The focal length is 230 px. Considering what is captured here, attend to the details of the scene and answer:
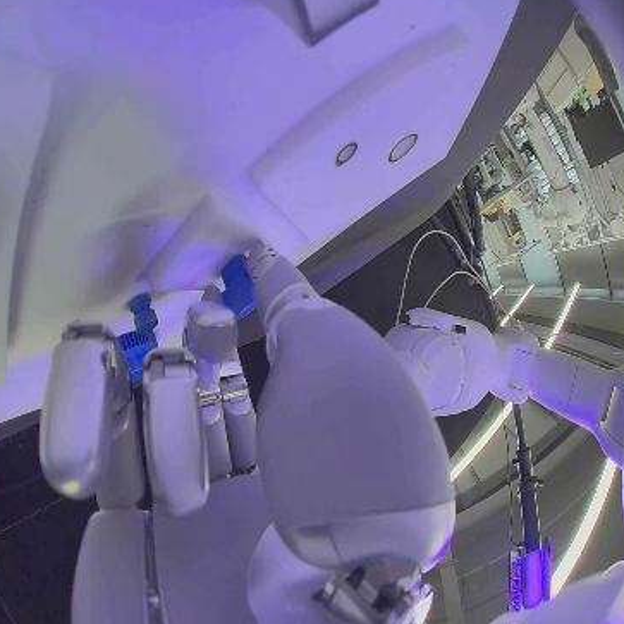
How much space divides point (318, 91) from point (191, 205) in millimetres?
62

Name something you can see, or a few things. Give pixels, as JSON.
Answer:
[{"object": "board", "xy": [74, 181]}]

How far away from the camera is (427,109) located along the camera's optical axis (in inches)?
4.14

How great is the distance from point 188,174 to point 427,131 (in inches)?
5.68

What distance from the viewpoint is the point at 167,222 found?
81 mm

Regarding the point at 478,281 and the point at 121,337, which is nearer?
the point at 121,337

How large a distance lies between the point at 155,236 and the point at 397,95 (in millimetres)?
116

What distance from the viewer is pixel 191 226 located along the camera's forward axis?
0.292 ft

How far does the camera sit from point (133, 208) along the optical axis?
63 millimetres

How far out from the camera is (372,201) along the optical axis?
0.197m

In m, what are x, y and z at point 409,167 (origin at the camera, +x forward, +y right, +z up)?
(0.170, 0.082, 0.093)

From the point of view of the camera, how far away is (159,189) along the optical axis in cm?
6.6

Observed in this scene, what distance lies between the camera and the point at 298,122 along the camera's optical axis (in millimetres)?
82

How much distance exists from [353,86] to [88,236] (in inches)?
4.24

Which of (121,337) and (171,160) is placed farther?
(121,337)

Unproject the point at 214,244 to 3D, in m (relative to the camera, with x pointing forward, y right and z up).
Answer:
(0.106, -0.047, 0.027)

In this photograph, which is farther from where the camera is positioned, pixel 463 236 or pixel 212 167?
pixel 463 236

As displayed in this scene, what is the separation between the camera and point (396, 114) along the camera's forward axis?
0.314ft
